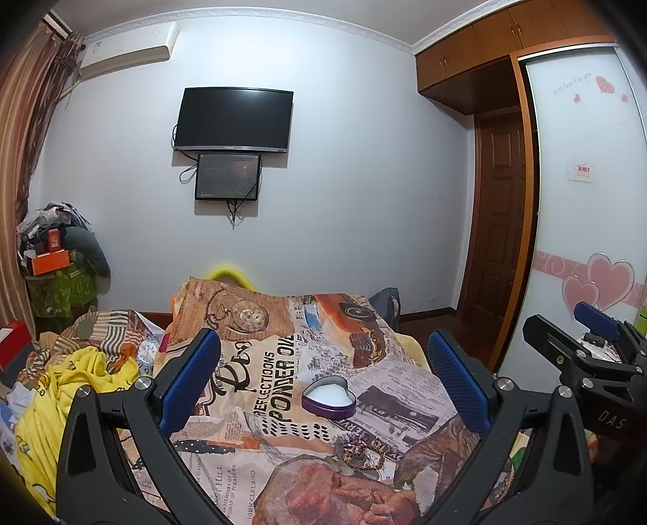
Prompt: Which has the lower depth value, the point at (420, 302) or the point at (400, 434)?
A: the point at (420, 302)
B: the point at (400, 434)
Response: B

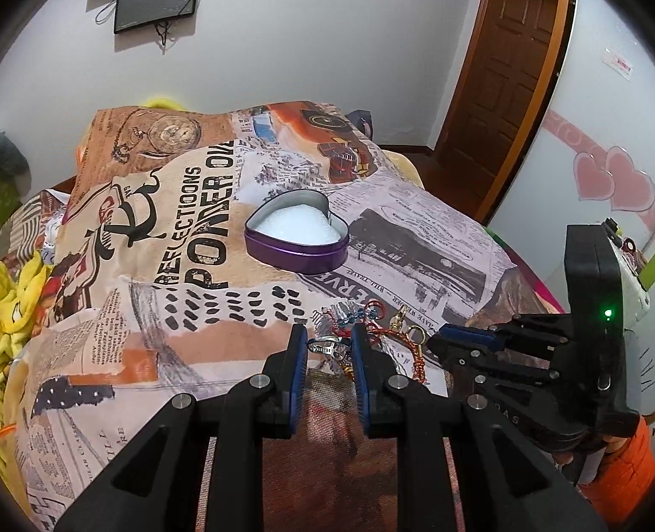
Prompt: Which has the lower depth value, the point at (265, 213) or the point at (289, 76)?
A: the point at (289, 76)
B: the point at (265, 213)
Response: B

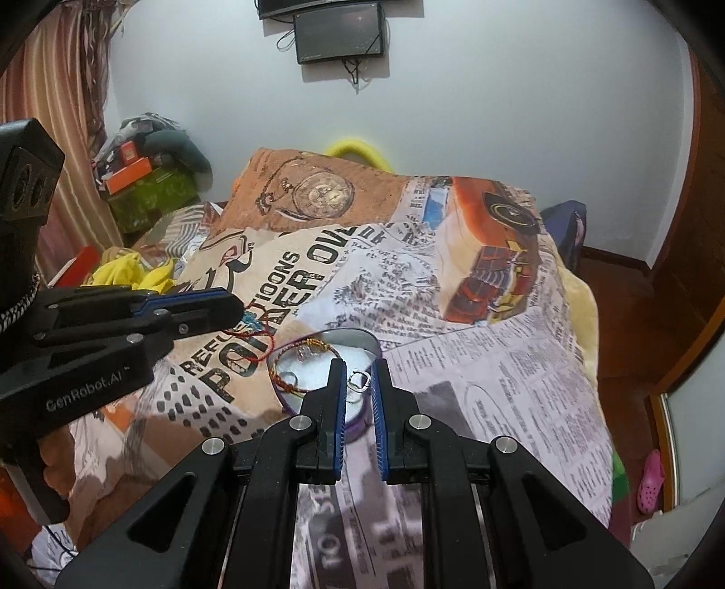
Prompt: Which has the lower depth value, the point at (562, 326) or the point at (512, 393)?
A: the point at (562, 326)
B: the point at (512, 393)
Response: B

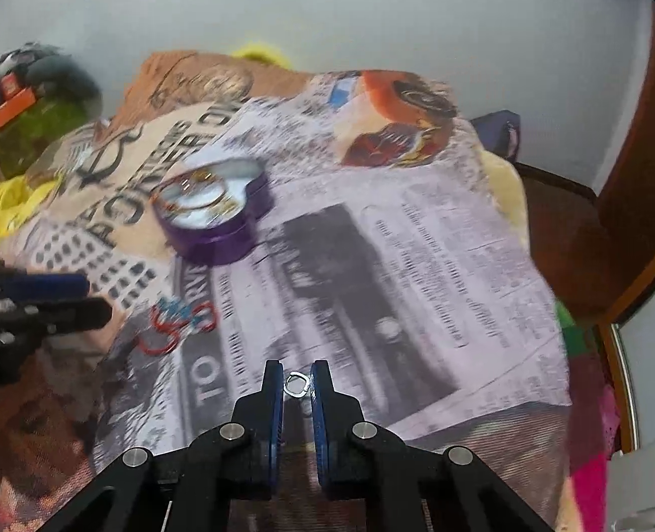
Prompt: Which has the lower depth value, the point at (510, 238) or the point at (250, 523)?
A: the point at (250, 523)
B: the point at (510, 238)
Response: A

